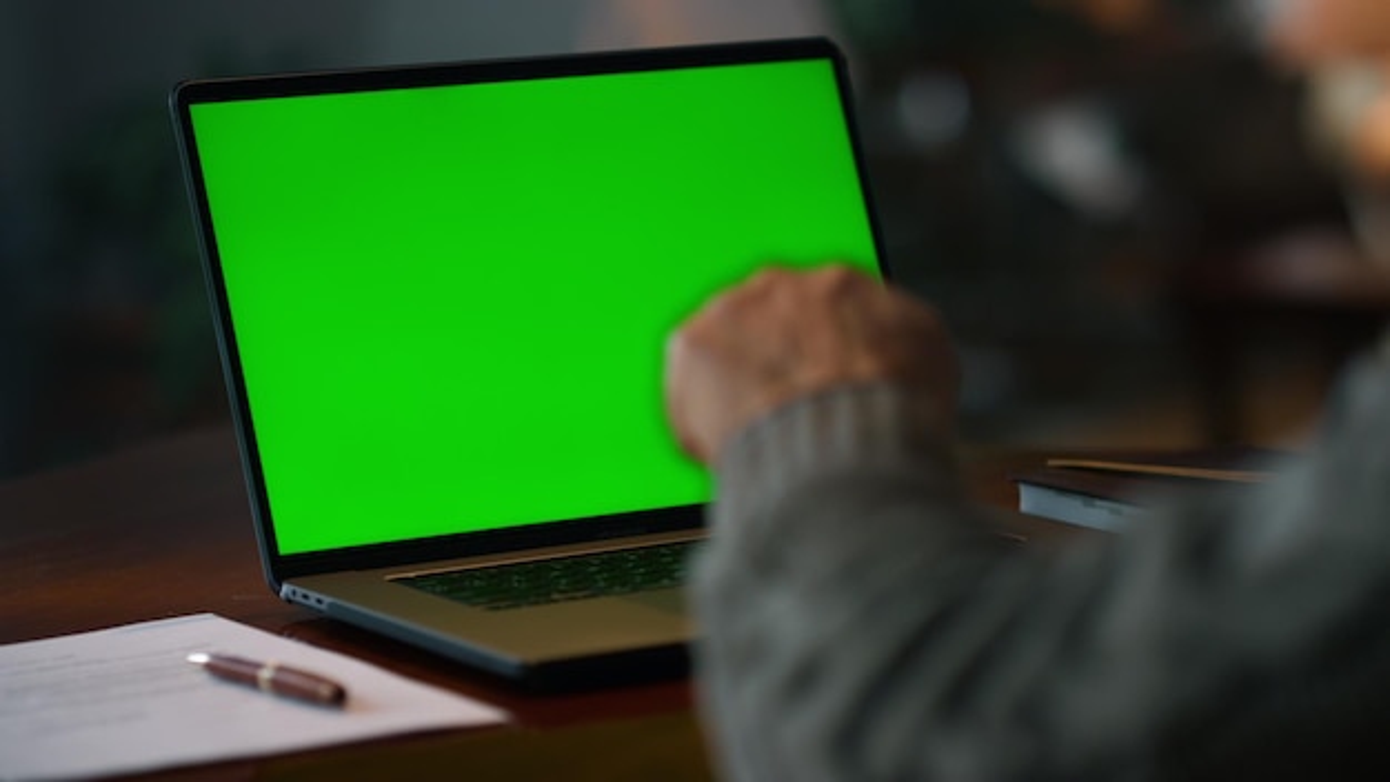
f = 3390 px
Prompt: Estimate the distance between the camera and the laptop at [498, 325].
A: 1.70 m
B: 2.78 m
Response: A

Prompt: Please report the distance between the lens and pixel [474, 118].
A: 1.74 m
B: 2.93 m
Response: A

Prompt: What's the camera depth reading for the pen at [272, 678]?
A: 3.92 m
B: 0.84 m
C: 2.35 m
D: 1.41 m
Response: D

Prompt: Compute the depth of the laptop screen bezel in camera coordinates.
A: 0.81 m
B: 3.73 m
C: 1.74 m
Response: C

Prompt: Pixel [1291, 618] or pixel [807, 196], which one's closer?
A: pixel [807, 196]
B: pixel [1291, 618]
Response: B

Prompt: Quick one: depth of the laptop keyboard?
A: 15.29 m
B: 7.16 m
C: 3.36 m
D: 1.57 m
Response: D

